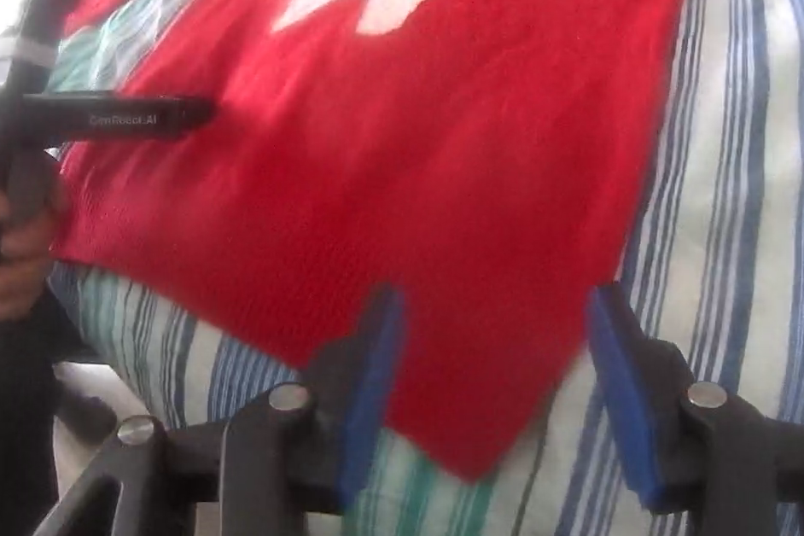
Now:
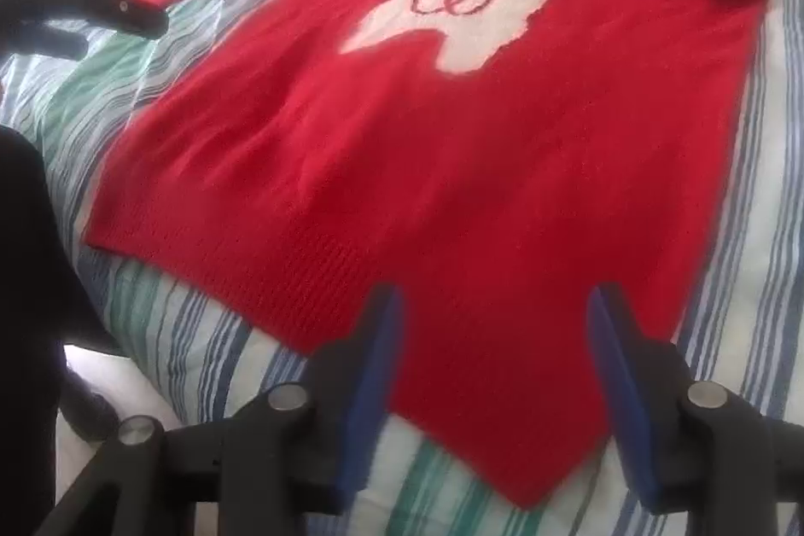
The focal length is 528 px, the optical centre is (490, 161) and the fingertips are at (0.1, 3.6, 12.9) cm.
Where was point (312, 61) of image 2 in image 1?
[246, 45]
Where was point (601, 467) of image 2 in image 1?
[547, 433]
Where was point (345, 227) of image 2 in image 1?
[277, 206]
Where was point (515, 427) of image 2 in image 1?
[454, 395]
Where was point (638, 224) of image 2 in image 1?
[567, 167]
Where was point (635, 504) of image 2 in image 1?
[585, 470]
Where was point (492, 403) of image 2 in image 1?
[428, 372]
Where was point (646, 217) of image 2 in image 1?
[575, 159]
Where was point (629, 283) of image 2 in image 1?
[560, 231]
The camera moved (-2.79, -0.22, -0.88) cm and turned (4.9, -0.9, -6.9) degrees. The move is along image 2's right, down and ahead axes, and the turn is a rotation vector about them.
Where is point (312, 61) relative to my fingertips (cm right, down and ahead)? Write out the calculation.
Match in image 1: (246, 45)
Lens distortion: too large to triangulate
Depth by eye ≈ 31.6 cm
Right of the camera ≈ -11.2 cm
Down from the camera ≈ -6.3 cm
From the fingertips = (right, down, depth) − fingertips = (-11.2, -6.3, 31.6) − (0.1, 3.6, 12.9) = (-11.3, -9.9, 18.7) cm
Between the fingers? no
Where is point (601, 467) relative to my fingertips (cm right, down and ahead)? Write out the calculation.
Match in image 1: (547, 433)
Lens distortion: too large to triangulate
Depth by eye ≈ 15.0 cm
Right of the camera ≈ 3.6 cm
Down from the camera ≈ 10.0 cm
From the fingertips = (right, down, depth) − fingertips = (3.6, 10.0, 15.0) − (0.1, 3.6, 12.9) = (3.5, 6.4, 2.1) cm
Between the fingers? no
